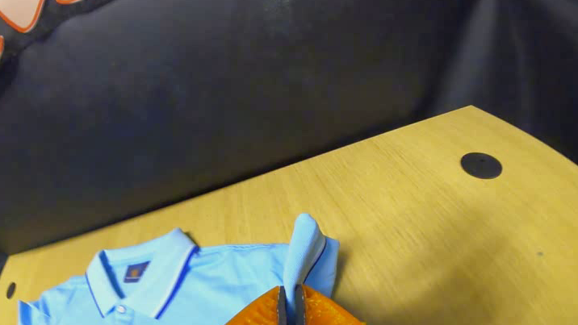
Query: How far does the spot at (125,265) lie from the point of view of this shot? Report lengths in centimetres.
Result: approx. 23.5 cm
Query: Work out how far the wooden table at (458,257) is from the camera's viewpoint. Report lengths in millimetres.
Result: approx. 169 mm
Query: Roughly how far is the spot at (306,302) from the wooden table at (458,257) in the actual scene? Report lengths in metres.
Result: approx. 0.148 m
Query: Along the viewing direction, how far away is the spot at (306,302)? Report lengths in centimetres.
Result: approx. 11.1 cm
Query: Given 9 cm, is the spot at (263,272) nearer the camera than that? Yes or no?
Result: no
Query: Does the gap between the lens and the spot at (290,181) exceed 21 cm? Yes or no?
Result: yes
